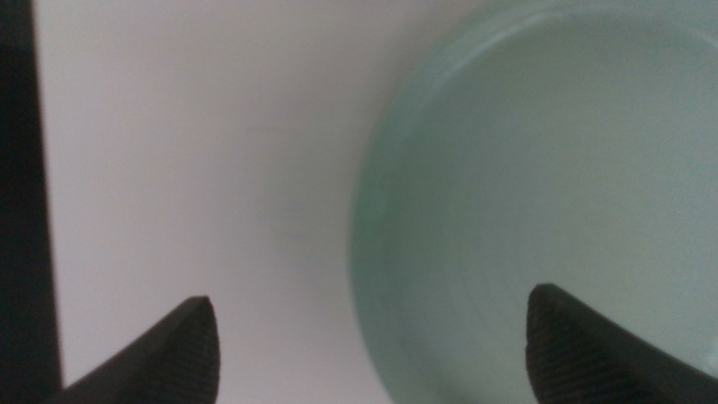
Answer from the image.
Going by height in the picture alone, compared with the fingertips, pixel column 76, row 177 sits higher.
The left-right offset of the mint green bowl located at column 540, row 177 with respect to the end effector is 61 millimetres to the right.
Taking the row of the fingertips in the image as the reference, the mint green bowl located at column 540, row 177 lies above it.
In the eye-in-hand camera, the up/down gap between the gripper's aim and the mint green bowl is 11 millimetres up.
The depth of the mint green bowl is 183 millimetres.
